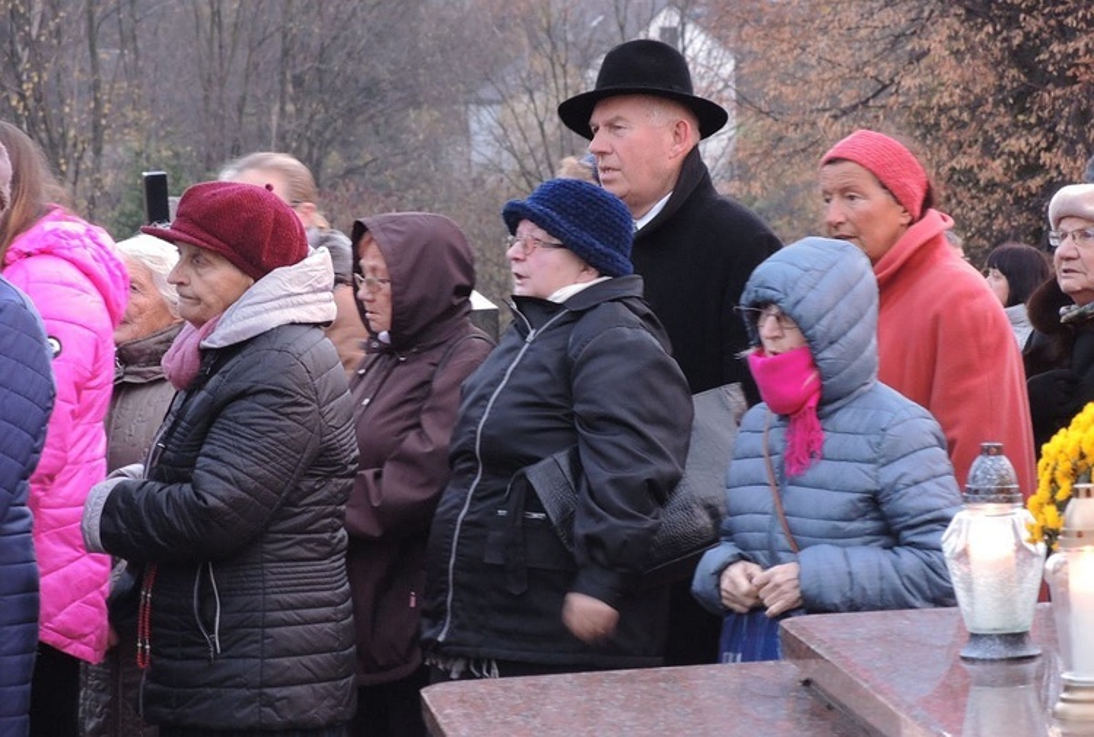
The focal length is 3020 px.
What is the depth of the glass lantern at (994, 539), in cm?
517.7
